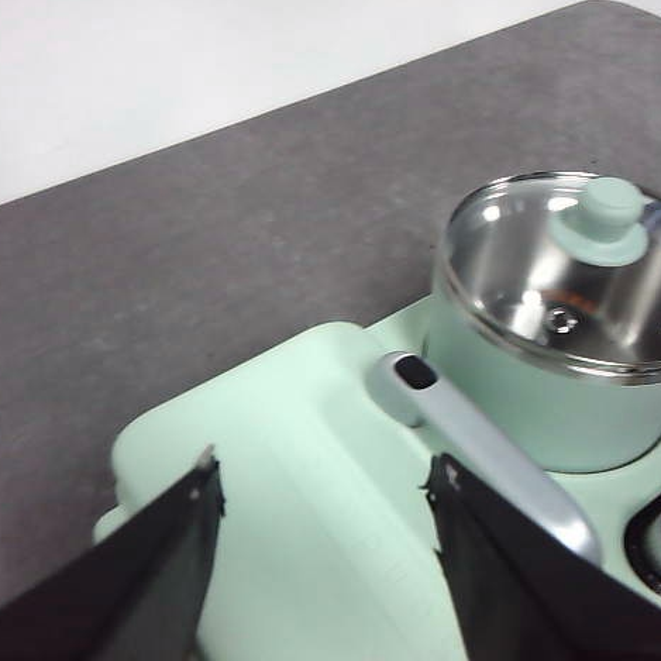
1. Scanning the photo from its right edge to its left, does the centre come after or before the lid?
A: before
B: after
B
2. The lid sits toward which compass direction, east or west, if this photo was taken with the camera level and looking north?
A: west
B: east
B
